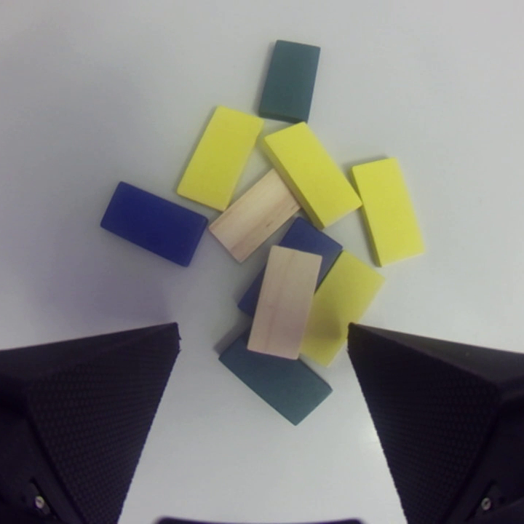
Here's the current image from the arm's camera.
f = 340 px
Estimate the camera's range to the natural wood domino brick at (282, 314). Use cm.
Answer:
11.8 cm
How big is the natural wood domino brick at (282, 314) along its longest side in cm?
Answer:
3.9 cm
I'd like to know the width of the natural wood domino brick at (282, 314). Use cm.
Answer:
1.9 cm
